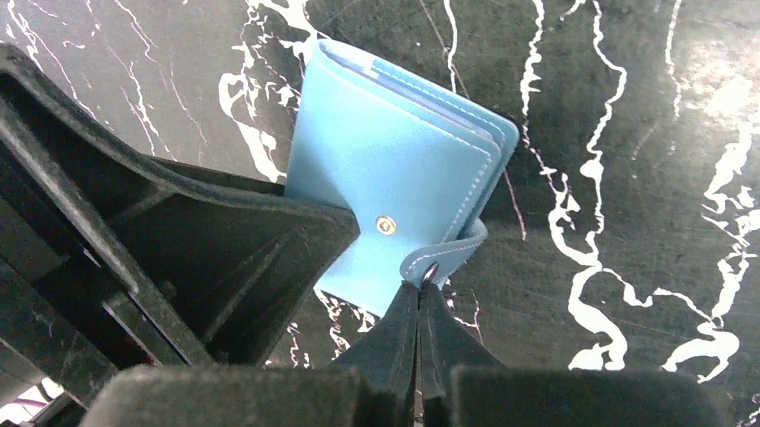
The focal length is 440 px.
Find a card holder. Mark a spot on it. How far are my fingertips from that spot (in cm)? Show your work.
Where the fingertips would meet: pixel (419, 292), depth ≈ 14.9 cm
Card holder: pixel (401, 149), depth ≈ 15.0 cm
Ahead = object depth - fingertip depth = 15.0 - 14.9 = 0.1 cm
Right of the fingertips ≈ -0.6 cm
Down from the fingertips ≈ -4.9 cm
Total distance = √(ahead² + right² + down²) = √(0.1² + (-0.6)² + (-4.9)²) = 4.9 cm
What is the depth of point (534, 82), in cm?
14.1
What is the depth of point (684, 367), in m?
0.184
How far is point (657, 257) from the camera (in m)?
0.160
